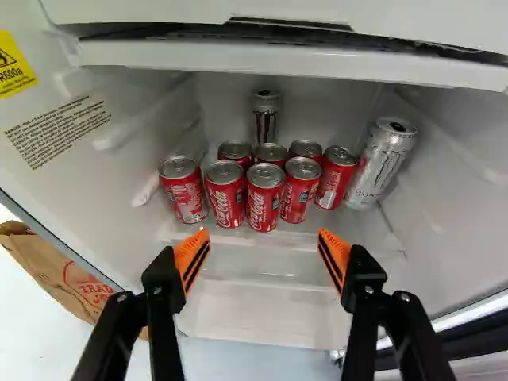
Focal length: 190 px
Prompt: in the frame, does the brown paper bag seen at [83, 295] sit left or right of the red can seen at [339, 163]?
Response: left

Prompt: Given the location of the fridge seen at [152, 82], what camera-frame translation (left/right, up/down, forward/back) would bring the red can seen at [339, 163] to it? (in inches) Use signs: + is right and up and forward.
Response: [-11, 4, -2]

Prompt: The fridge seen at [152, 82]: which way does the tall silver can seen at [390, 142] have to move to get there, right or left?
Response: left

Prompt: Assuming the red can seen at [339, 163] stays put, should the brown paper bag seen at [83, 295] be carried down or up in the picture to reach it?
Response: up

Prompt: If the robot picked up the tall silver can seen at [390, 142] and carried it to the brown paper bag seen at [83, 295], would that object end up farther from the camera or closer to it than where it started?
Response: farther

Prompt: Within the camera frame, is the brown paper bag seen at [83, 295] situated up or down from the tall silver can seen at [390, 142]?
Response: down

